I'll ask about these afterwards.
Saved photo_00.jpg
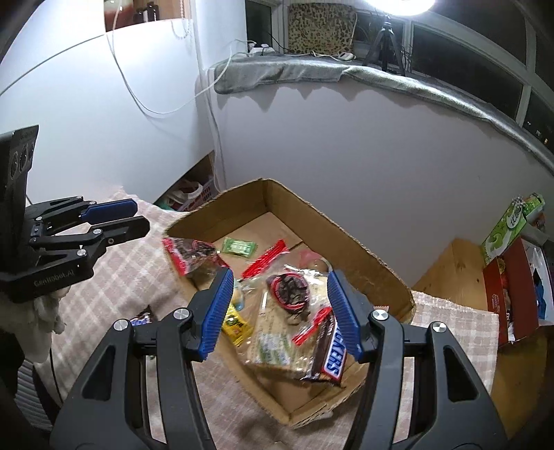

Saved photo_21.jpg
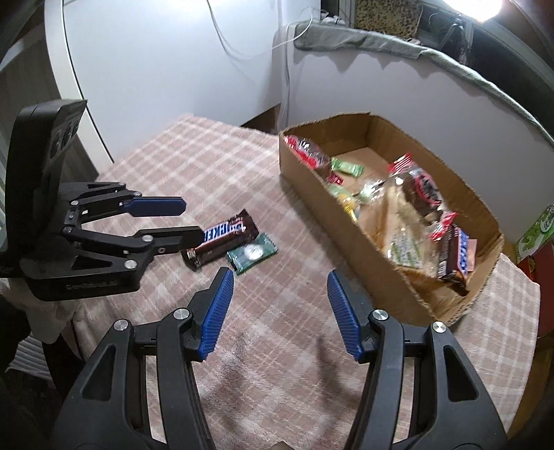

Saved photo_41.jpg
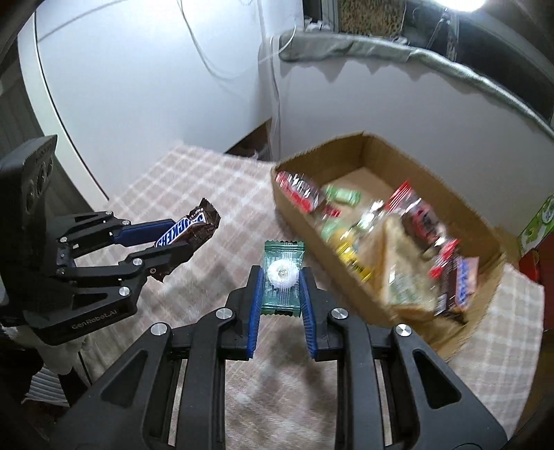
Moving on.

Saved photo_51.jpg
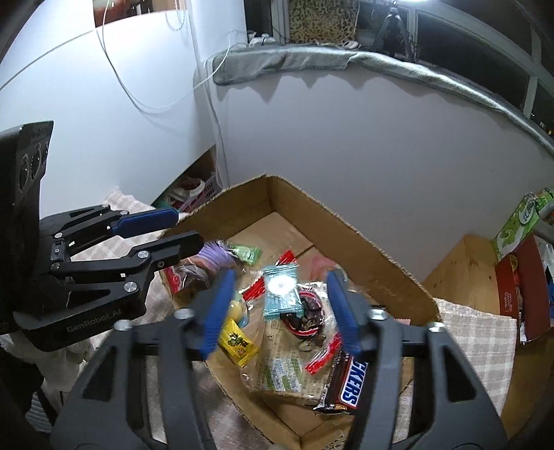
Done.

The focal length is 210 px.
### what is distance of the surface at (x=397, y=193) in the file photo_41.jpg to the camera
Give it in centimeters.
18 centimeters.

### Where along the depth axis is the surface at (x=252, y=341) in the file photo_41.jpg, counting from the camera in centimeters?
7 centimeters.

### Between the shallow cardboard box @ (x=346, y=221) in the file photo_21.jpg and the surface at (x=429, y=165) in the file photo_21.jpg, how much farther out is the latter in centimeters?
6 centimeters.

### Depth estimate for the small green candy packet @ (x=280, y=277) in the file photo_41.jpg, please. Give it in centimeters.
12 centimeters.

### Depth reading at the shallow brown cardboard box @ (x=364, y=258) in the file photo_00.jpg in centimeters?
21 centimeters.

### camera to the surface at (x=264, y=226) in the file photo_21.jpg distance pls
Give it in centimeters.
23 centimeters.

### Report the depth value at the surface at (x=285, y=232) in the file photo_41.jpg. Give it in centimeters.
26 centimeters.

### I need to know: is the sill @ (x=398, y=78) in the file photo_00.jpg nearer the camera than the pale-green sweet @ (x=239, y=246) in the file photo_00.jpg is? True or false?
False.

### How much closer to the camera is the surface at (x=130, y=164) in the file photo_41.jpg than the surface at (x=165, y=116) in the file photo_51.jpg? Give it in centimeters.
12 centimeters.

